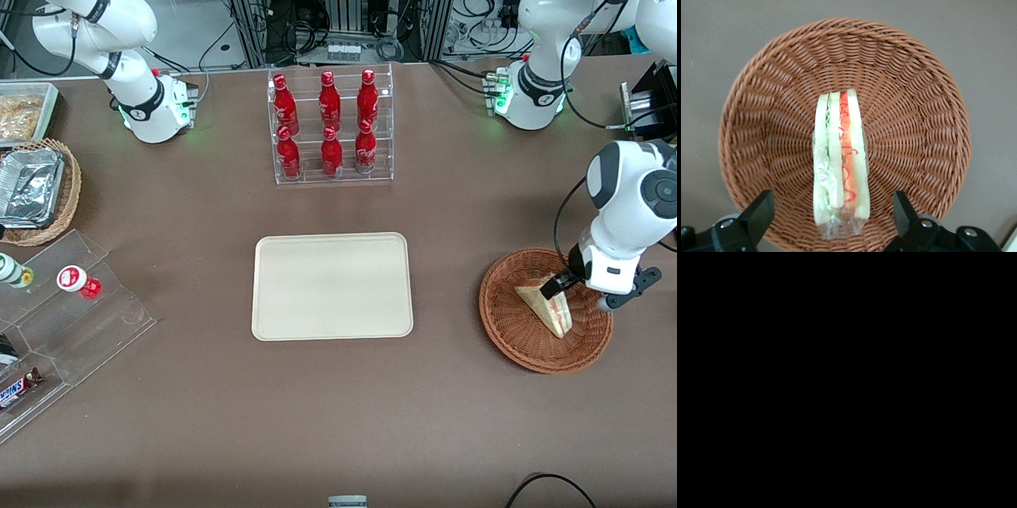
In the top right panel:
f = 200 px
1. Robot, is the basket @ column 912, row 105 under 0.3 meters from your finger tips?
yes
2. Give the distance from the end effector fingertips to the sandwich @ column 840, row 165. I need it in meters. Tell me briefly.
I estimate 0.029 meters.
